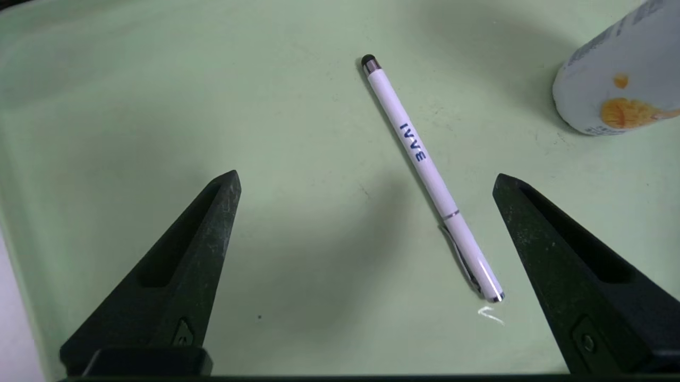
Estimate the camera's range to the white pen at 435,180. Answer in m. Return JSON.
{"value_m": 0.169}

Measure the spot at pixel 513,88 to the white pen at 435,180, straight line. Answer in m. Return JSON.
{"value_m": 0.070}

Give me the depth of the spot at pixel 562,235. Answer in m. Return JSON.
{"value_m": 0.088}

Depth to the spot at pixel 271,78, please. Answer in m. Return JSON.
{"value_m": 0.176}

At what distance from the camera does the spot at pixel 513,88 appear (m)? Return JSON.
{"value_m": 0.183}

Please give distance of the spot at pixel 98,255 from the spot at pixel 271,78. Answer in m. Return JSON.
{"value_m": 0.120}

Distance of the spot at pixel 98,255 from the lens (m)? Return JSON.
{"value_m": 0.161}

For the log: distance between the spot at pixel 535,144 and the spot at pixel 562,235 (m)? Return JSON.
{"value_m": 0.110}

